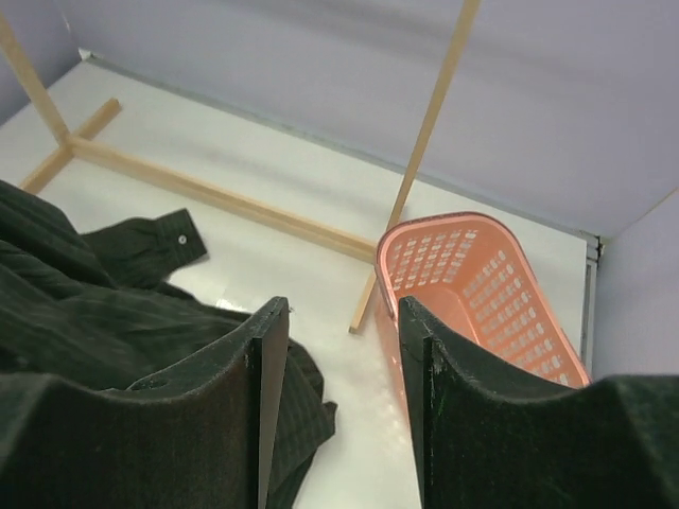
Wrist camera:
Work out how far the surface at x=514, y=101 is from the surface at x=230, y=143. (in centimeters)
51.8cm.

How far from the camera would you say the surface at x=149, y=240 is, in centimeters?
65.9cm.

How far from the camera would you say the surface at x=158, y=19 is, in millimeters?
783mm.

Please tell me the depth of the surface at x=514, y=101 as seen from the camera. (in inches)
26.2in.

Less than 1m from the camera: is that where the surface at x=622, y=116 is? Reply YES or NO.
YES.

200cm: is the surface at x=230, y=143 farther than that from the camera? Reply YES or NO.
NO.

